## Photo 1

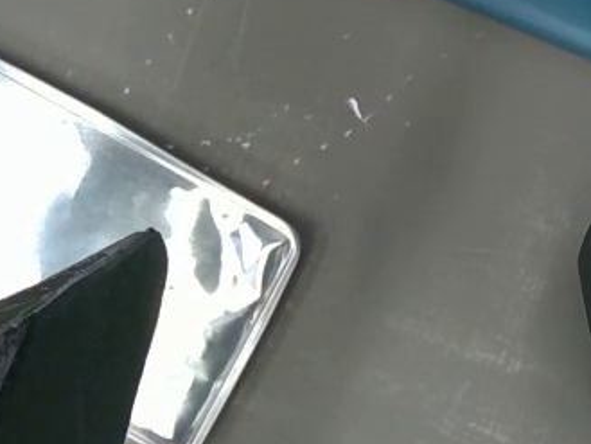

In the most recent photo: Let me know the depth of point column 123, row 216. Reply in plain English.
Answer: The camera is 31cm from point column 123, row 216.
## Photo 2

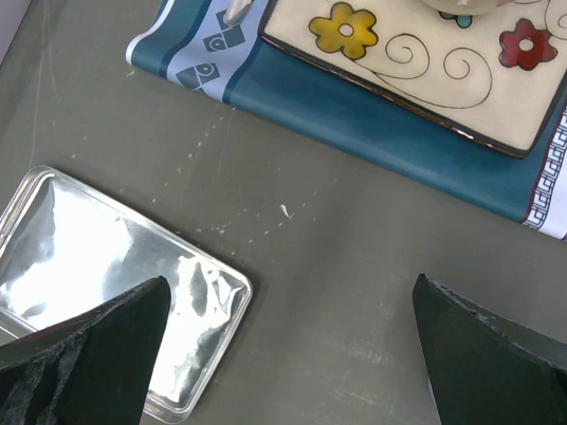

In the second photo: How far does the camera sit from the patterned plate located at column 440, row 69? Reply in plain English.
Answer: Somewhere near 30cm.
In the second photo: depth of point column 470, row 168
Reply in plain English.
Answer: About 29cm from the camera.
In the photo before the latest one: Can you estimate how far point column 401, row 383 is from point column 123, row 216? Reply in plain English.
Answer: I'd say 14cm.
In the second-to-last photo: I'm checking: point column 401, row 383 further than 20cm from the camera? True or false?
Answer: True.
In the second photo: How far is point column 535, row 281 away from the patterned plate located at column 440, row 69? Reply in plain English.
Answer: Around 17cm, point to point.
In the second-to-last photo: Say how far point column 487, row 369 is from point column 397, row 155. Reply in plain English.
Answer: Around 10cm, point to point.
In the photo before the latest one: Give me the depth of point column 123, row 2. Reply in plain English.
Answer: Depth: 31cm.
